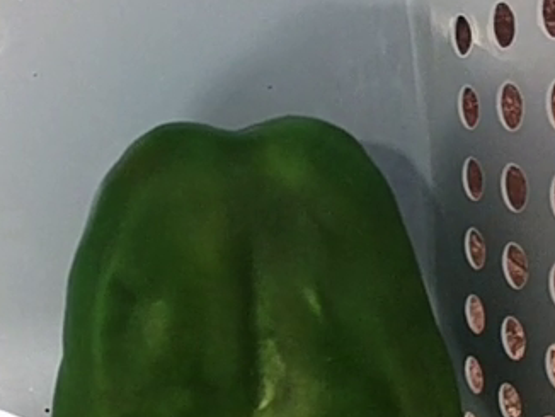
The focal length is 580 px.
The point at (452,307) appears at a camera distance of 134 mm.
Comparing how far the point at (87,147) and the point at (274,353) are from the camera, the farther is the point at (87,147).
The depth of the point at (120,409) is 73 mm.
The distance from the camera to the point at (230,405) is 73 mm.
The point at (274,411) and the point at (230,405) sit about 6 mm from each other.
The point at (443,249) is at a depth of 134 mm.
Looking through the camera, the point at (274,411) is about 72 mm away.
